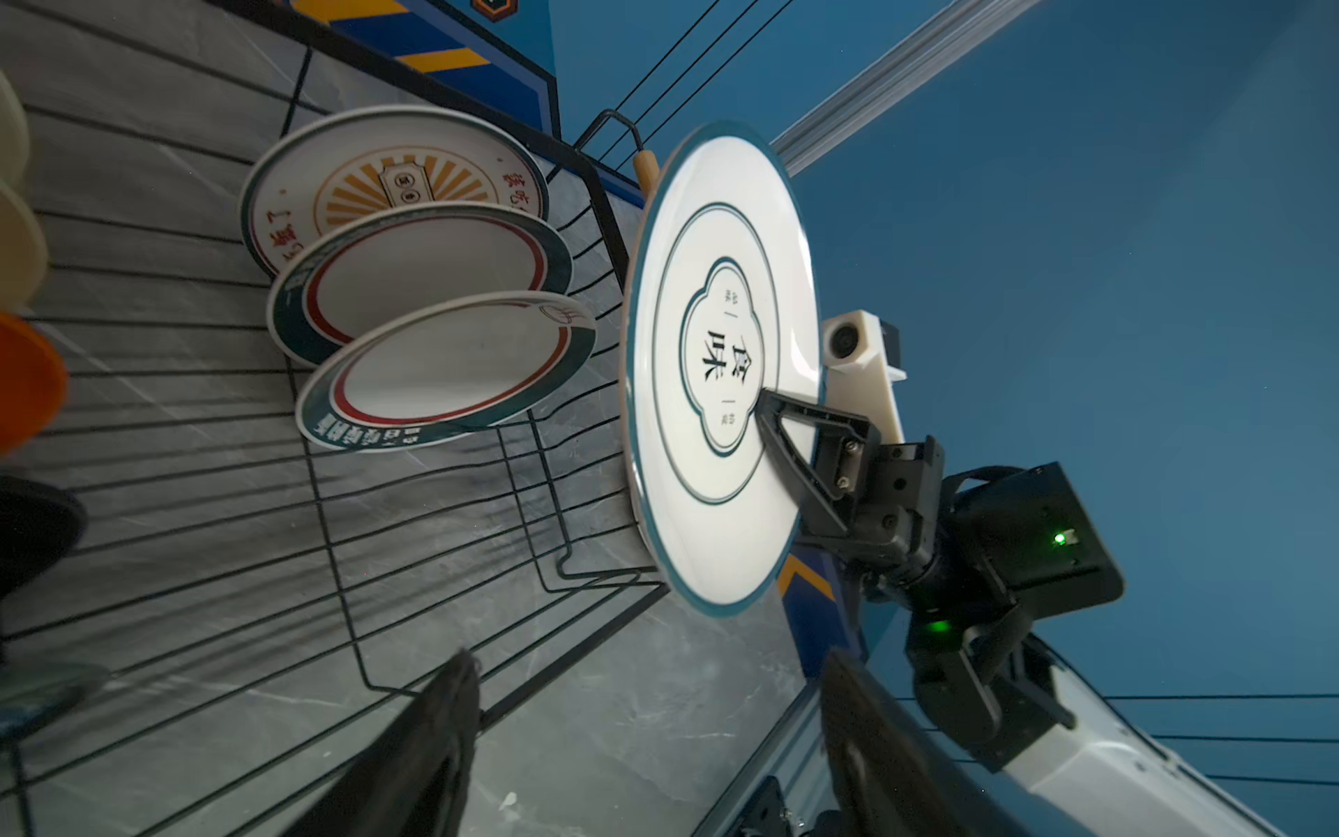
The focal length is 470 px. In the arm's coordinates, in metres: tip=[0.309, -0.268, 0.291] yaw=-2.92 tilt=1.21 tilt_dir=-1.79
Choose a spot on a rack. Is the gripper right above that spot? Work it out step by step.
Rack: pixel (216, 434)
Where the gripper would land: (258, 708)
Error right in the image ≈ -0.065 m
Error up in the image ≈ 0.127 m
Image right, in the arm's axes = (cos(yaw), sin(yaw)) = (cos(-2.92), sin(-2.92)) = (-0.976, -0.220)
Image up, in the arm's axes = (-sin(yaw), cos(yaw)) = (0.220, -0.976)
Move = error right × image right + error up × image up = -0.065 × (-0.976, -0.220) + 0.127 × (0.220, -0.976) = (0.091, -0.110) m
Goal = tip + move = (0.309, -0.268) + (0.091, -0.110) = (0.400, -0.378) m
Length of the move = √(0.091² + (-0.110)²) = 0.143 m
Lined up (within 0.02 m)? 0.143 ≥ 0.02, so no
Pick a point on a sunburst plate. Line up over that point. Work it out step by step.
Sunburst plate: pixel (391, 182)
Where the gripper would land: (258, 708)
Error right in the image ≈ -0.050 m (measured in the arm's xy plane; from this camera angle, the point appears right of the landing spot)
Error up in the image ≈ 0.241 m
Image right, in the arm's axes = (cos(yaw), sin(yaw)) = (cos(-2.92), sin(-2.92)) = (-0.976, -0.220)
Image up, in the arm's axes = (-sin(yaw), cos(yaw)) = (0.220, -0.976)
Move = error right × image right + error up × image up = -0.050 × (-0.976, -0.220) + 0.241 × (0.220, -0.976) = (0.102, -0.224) m
Goal = tip + move = (0.309, -0.268) + (0.102, -0.224) = (0.411, -0.492) m
Length of the move = √(0.102² + (-0.224)²) = 0.246 m
Lined up before moving (within 0.02 m)? 0.246 ≥ 0.02, so no
